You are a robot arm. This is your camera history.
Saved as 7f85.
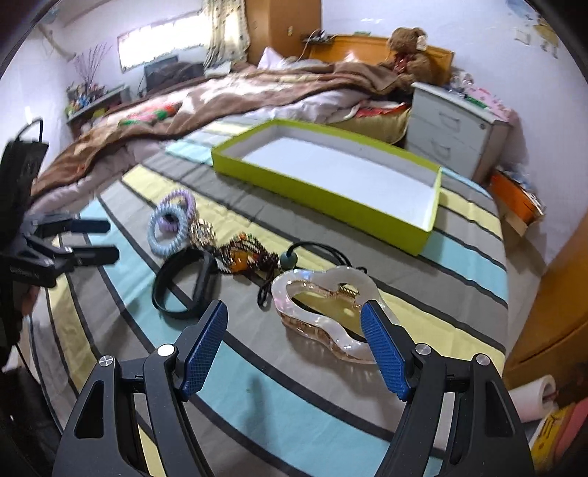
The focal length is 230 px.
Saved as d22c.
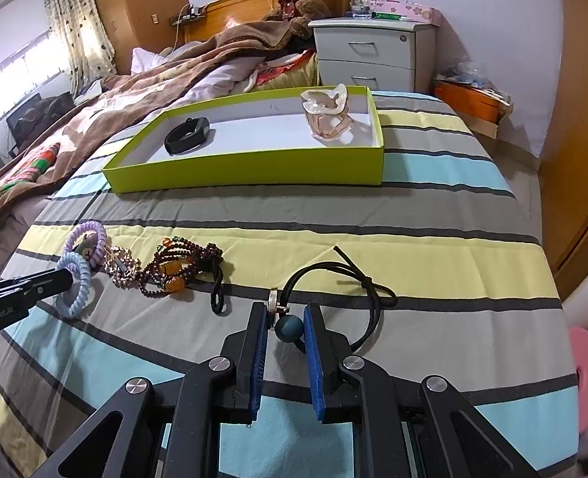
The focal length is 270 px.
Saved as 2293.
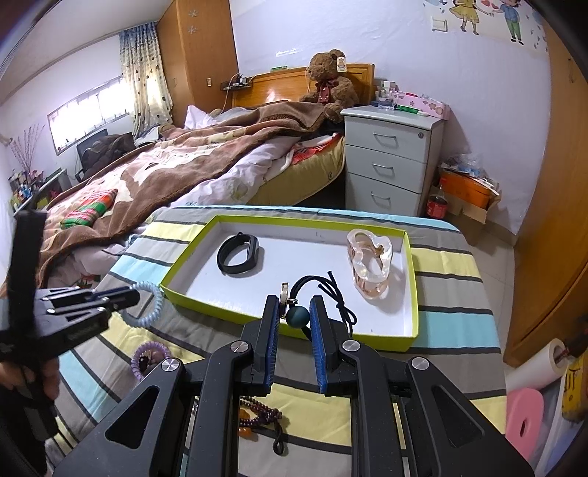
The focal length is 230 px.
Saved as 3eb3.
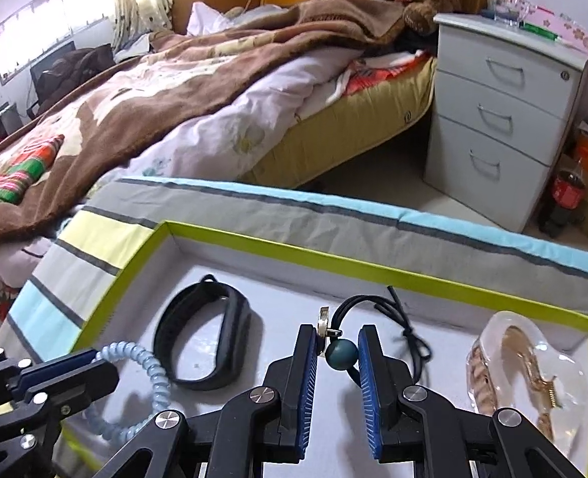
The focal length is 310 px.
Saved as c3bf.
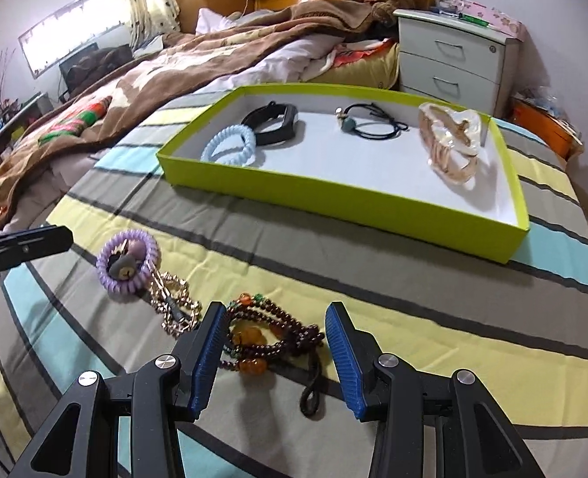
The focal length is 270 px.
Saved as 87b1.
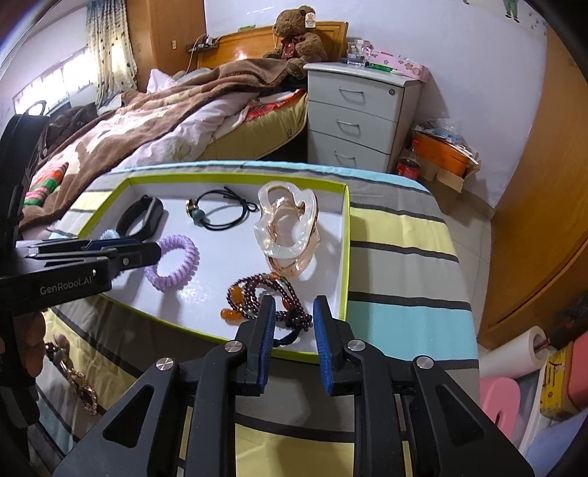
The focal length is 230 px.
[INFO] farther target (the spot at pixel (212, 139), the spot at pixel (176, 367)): spot at pixel (212, 139)
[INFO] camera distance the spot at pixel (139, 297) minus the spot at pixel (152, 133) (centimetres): -42.2
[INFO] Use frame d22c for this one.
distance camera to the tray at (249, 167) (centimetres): 20.6
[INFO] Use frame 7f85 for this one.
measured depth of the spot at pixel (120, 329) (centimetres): 14.7
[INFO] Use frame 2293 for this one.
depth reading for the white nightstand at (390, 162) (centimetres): 84.1
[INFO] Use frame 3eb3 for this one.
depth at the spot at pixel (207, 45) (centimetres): 105.2
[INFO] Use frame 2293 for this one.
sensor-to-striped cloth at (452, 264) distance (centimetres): 25.0
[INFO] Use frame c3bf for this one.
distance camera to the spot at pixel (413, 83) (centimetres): 80.6
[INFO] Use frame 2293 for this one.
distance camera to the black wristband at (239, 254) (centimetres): 30.7
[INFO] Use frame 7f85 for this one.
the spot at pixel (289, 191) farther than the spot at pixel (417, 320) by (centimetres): 8.4
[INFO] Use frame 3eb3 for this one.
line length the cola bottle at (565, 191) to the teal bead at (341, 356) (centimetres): 90.9
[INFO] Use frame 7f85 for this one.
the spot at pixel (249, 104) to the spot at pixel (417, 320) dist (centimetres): 80.2
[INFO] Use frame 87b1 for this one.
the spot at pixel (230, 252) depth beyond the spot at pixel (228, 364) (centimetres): 12.3
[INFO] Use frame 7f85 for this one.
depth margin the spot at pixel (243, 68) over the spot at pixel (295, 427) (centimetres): 143.8
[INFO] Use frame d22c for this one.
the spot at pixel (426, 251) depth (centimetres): 15.4
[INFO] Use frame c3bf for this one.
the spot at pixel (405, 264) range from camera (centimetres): 14.8
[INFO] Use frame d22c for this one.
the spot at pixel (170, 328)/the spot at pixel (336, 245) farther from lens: spot at pixel (336, 245)
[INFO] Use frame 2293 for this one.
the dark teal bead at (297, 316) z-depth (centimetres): 11.4
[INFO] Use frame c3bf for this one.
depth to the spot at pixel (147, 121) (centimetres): 35.1
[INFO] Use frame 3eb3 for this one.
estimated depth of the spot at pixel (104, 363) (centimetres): 12.2
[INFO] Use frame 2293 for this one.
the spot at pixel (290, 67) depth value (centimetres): 136.1
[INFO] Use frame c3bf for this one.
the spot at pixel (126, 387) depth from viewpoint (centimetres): 6.3
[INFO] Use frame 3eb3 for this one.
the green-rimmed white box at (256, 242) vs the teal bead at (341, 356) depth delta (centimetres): 6.1
